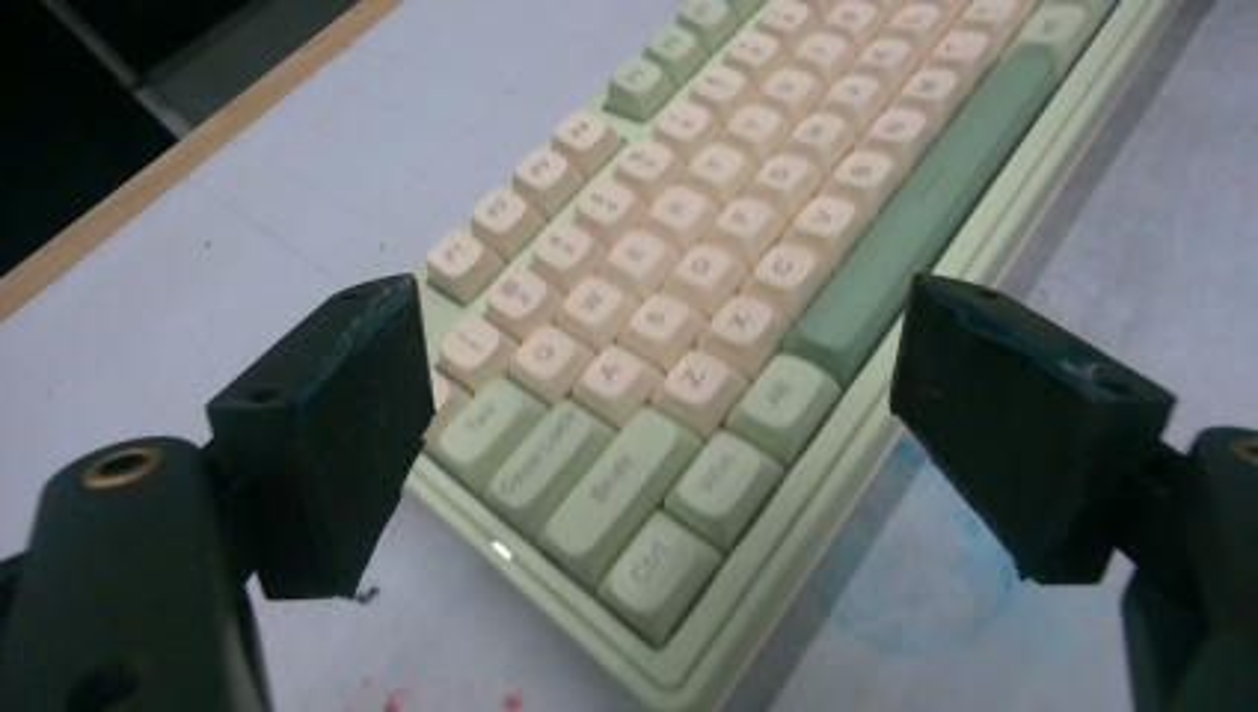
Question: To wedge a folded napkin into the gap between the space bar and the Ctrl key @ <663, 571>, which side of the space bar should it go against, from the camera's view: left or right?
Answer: left

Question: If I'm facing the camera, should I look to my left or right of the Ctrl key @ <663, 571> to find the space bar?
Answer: left

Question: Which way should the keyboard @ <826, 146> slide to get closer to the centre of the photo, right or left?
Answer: left

